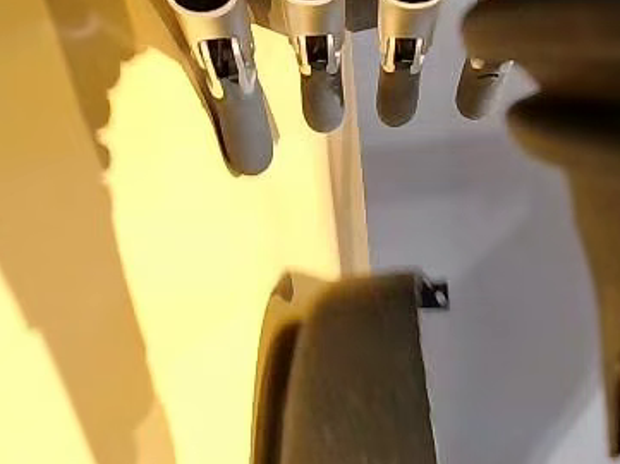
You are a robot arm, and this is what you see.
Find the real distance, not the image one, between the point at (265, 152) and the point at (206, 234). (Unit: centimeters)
about 3.4 cm
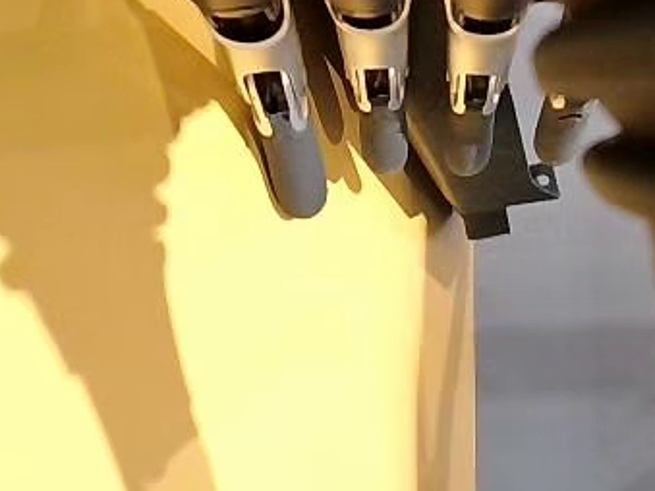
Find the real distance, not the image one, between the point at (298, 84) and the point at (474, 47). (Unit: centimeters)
about 4.1 cm
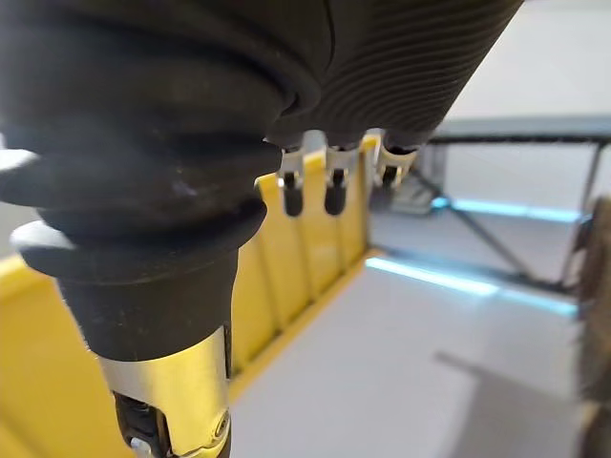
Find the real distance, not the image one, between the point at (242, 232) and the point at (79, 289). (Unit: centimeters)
about 3.9 cm
